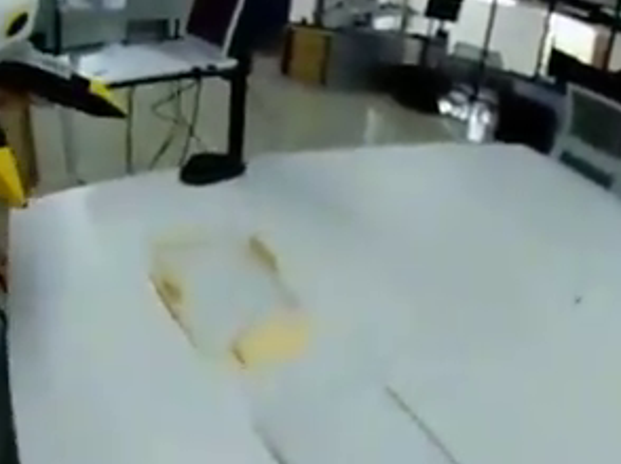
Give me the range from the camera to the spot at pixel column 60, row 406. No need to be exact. 0.27 m
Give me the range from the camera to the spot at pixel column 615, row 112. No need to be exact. 1.87 m
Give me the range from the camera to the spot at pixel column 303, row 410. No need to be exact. 0.30 m
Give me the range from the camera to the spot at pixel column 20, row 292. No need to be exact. 0.38 m
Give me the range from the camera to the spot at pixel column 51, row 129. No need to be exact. 1.86 m
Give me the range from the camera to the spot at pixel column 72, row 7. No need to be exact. 4.54 m
